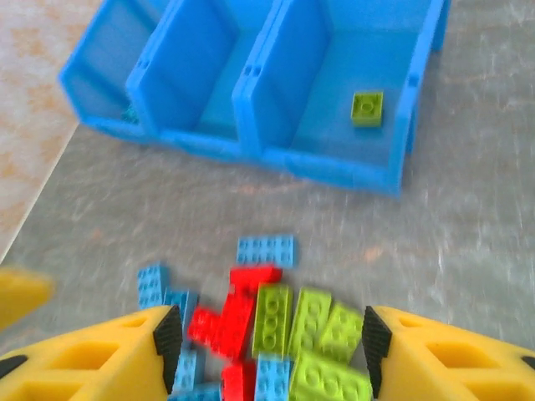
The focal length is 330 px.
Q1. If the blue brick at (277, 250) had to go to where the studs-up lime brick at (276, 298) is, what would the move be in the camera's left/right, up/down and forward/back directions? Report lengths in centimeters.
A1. Left: 0.2 cm, down: 4.5 cm, back: 1.9 cm.

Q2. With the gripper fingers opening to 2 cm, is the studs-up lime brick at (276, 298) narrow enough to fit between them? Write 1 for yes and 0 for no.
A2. 0

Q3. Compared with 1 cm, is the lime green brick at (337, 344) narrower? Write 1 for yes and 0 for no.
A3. 0

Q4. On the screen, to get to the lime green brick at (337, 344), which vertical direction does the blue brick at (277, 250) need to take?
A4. Down.

